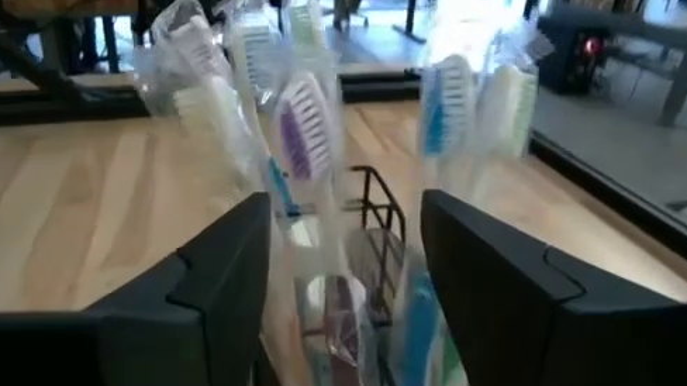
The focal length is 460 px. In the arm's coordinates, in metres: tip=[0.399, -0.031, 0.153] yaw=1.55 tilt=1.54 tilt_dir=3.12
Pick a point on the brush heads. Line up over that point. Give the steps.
Brush heads: pixel (307, 128)
Where the gripper would land: below the picture
Gap right in the picture ≈ -0.012 m
Gap up in the picture ≈ 0.026 m
Picture right, in the arm's axes = (cos(yaw), sin(yaw)) = (cos(1.55), sin(1.55)) = (0.021, 1.000)
Picture up, in the arm's axes = (-sin(yaw), cos(yaw)) = (-1.000, 0.021)
Move = gap right · picture right + gap up · picture up = -0.012 · (0.021, 1.000) + 0.026 · (-1.000, 0.021) = (-0.026, -0.011) m
Target = tip + move = (0.399, -0.031) + (-0.026, -0.011) = (0.373, -0.042) m
Length of the move = √((-0.026)² + (-0.011)²) = 0.028 m
Already lined up (within 0.02 m)? 0.028 ≥ 0.02, so no
